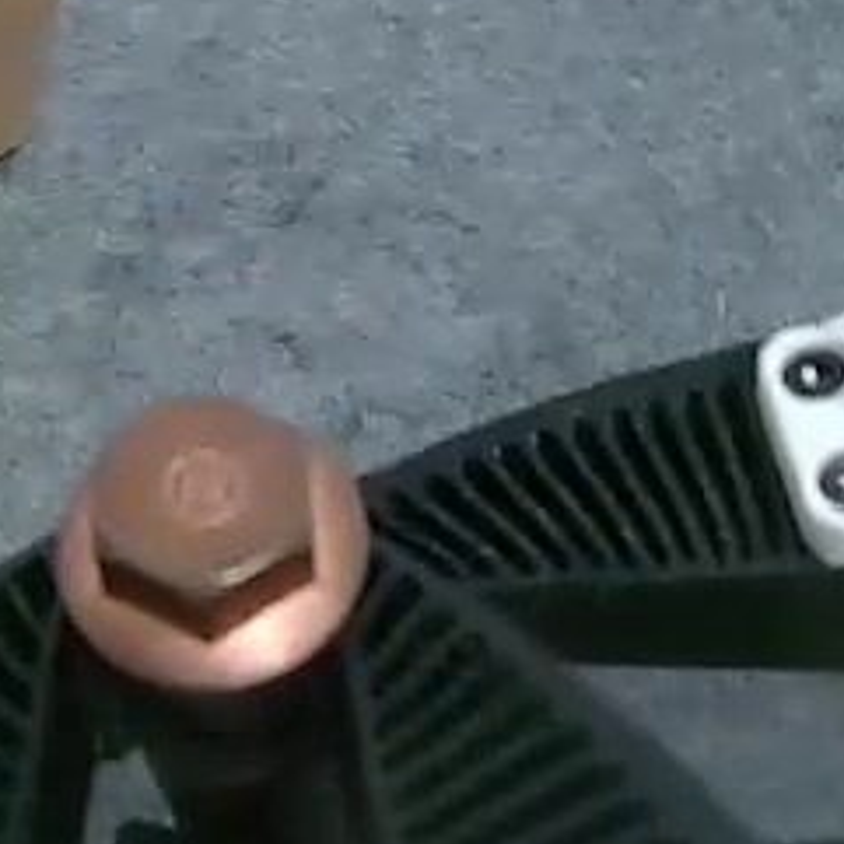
(1) Would you mind estimating how wide the copper bolt seen at (215, 527) is? Roughly is fine.
Solution: Roughly 2 cm.
(2) Looking at this photo, what's the depth of the copper bolt seen at (215, 527)? Roughly is fine.
Solution: About 10 cm from the camera.
